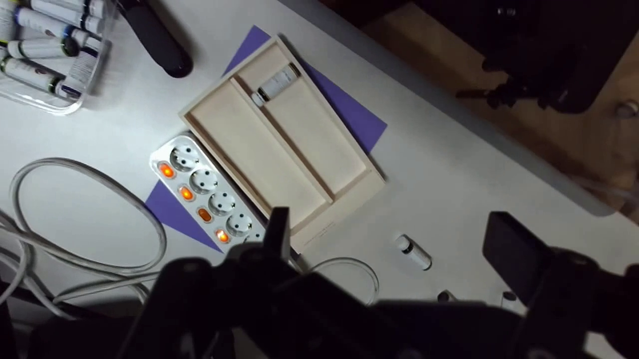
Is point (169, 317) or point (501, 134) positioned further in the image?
point (501, 134)

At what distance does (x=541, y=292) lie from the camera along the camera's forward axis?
93mm

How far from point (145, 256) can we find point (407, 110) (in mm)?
487

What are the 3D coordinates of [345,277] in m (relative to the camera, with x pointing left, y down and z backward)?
(-0.044, 0.177, -0.672)

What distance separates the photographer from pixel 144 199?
563 mm

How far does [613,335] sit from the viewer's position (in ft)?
0.379

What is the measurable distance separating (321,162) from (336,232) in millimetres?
130

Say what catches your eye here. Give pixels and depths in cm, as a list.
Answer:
- loose vial [414,253]: 67.1 cm
- desk [424,180]: 65.4 cm

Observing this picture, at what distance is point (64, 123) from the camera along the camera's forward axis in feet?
1.685

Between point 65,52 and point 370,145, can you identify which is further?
point 370,145

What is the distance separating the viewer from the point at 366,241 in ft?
2.170

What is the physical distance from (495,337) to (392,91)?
550mm

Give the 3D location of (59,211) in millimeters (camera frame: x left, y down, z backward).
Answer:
(387, 45, -542)

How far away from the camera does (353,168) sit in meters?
0.616

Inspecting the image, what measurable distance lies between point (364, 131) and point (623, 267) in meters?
0.689

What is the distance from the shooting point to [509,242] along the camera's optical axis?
14.1 cm

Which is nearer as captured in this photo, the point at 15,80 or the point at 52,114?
the point at 15,80

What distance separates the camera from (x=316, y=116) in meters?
0.580
